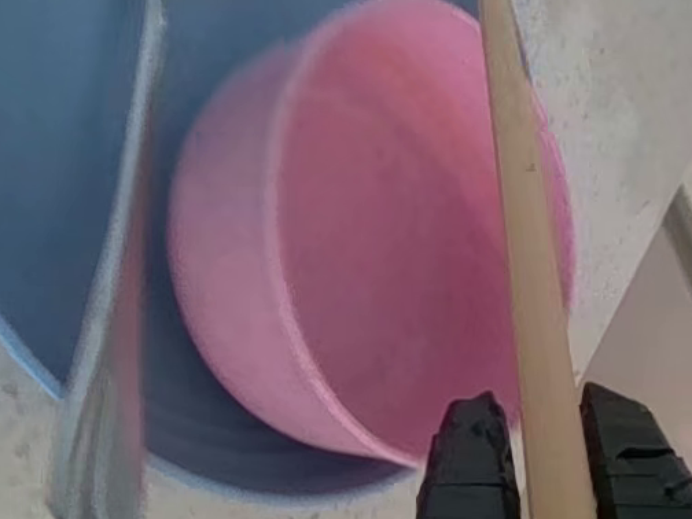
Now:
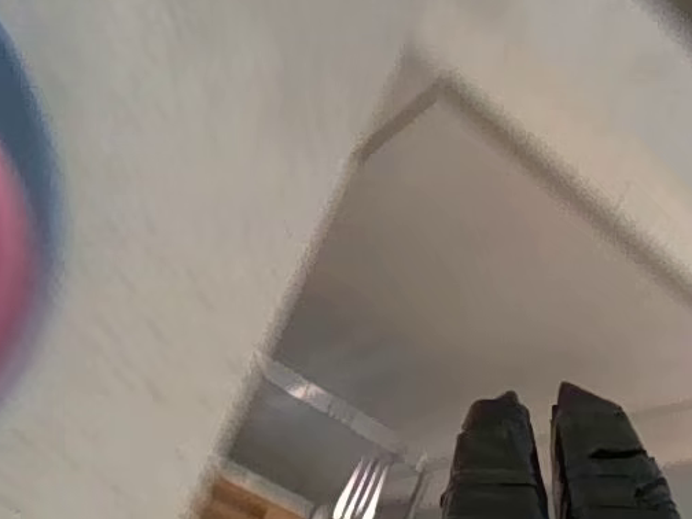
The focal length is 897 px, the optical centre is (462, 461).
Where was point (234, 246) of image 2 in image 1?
[582, 271]
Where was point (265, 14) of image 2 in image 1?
[634, 90]
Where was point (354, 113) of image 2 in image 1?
[659, 189]
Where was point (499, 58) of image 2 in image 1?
out of view
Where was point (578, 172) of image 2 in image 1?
out of view
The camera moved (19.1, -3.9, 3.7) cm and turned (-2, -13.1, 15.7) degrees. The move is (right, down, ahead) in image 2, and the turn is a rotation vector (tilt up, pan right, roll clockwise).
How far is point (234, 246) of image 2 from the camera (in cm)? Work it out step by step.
Same point in image 1: (582, 271)
Lens distortion: small
Corrected for the turn = (582, 271) rotated by (2, 13.1, -15.7) degrees = (735, 171)
Shift in x = 735 − 234 = 501 px
Pixels from centre = 735 − 462 = 273 px
Depth = (focal length × move right − pixels from centre × move ahead) ÷ shift = (897 × 19.1 − 273 × 3.7) ÷ 501 = (17132.7 − 1010.1) ÷ 501 = 16122.6 ÷ 501 = 32.2 cm
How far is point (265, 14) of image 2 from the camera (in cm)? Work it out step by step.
Same point in image 1: (634, 90)
Lens distortion: small
Corrected for the turn = (634, 90) rotated by (2, 13.1, -15.7) degrees = (738, -35)
Shift in x = 738 − 265 = 473 px
Pixels from centre = 738 − 462 = 276 px
Depth = (focal length × move right − pixels from centre × move ahead) ÷ shift = (897 × 19.1 − 276 × 3.7) ÷ 473 = (17132.7 − 1021.2) ÷ 473 = 16111.5 ÷ 473 = 34.1 cm
